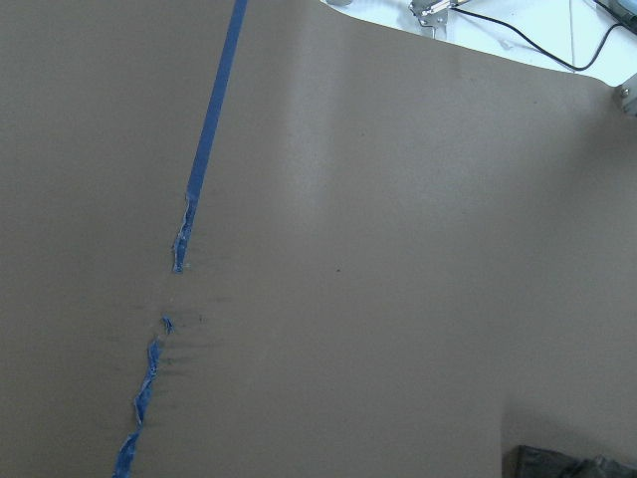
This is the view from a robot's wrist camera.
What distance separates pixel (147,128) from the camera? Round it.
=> 14 in
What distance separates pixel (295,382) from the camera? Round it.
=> 12 in
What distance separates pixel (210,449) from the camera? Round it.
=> 12 in
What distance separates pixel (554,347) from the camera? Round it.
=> 14 in
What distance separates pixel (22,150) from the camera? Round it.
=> 13 in
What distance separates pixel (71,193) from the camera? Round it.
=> 13 in
